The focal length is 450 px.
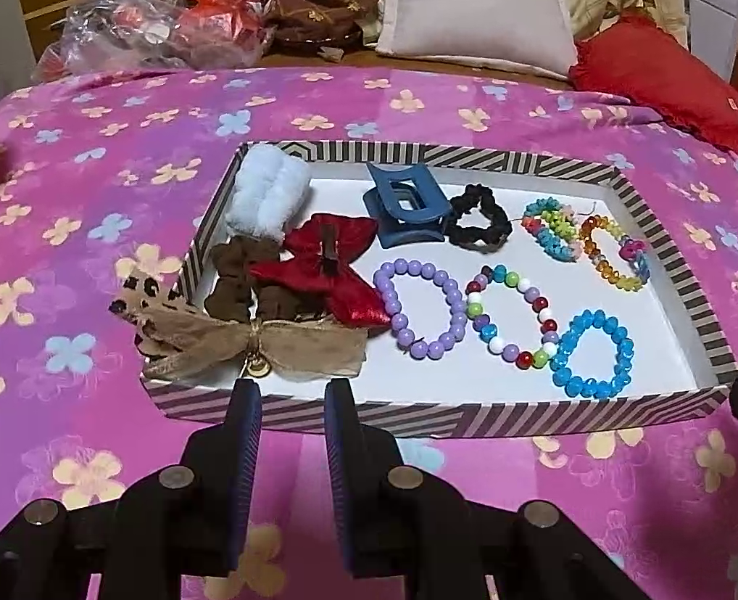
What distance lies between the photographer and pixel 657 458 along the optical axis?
7.96 inches

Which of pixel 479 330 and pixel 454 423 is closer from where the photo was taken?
pixel 454 423

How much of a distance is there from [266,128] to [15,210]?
28.0 cm

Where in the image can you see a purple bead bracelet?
(422, 308)

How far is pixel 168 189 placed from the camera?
1.163ft

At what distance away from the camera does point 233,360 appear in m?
0.214

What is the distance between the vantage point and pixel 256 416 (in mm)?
108

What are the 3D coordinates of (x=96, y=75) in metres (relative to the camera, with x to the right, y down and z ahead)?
(-0.438, -0.373, 0.567)

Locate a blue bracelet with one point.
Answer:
(592, 354)

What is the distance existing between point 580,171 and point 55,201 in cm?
48.6

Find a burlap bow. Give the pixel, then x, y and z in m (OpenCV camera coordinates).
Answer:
[254, 350], at (-0.057, 0.026, 0.217)

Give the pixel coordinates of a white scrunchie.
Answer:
[266, 199]

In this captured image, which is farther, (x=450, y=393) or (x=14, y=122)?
(x=14, y=122)

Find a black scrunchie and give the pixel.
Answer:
(476, 218)

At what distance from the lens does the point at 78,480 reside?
0.178m

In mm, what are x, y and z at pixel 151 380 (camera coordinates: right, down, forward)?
(-97, 38, 183)

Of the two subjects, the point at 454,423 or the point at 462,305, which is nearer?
the point at 454,423

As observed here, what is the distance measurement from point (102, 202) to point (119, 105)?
0.260 meters

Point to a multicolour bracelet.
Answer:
(512, 315)

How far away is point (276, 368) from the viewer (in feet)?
0.751

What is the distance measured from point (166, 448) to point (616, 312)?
0.948ft

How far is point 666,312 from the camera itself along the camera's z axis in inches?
10.72

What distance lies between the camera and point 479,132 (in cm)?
40.9
